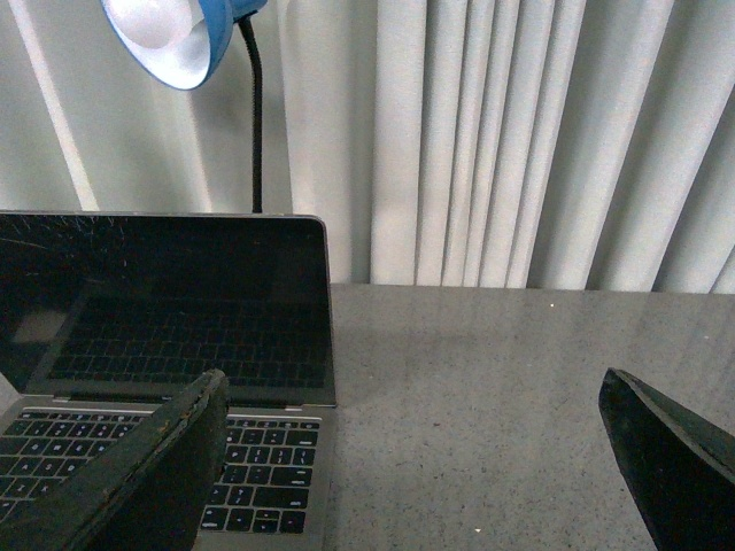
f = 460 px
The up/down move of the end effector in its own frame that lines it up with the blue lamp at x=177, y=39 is 6 cm up.
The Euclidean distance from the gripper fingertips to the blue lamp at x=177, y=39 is 35 cm.
